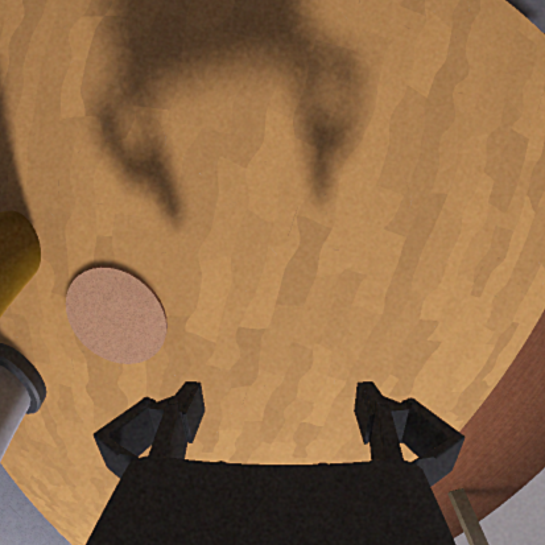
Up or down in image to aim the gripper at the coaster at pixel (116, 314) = up
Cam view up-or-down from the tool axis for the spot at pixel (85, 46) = up
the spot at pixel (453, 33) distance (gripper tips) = 27 cm
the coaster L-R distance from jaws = left 13 cm
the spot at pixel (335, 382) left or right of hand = right
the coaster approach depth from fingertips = 6 cm
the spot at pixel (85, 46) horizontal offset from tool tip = left 13 cm
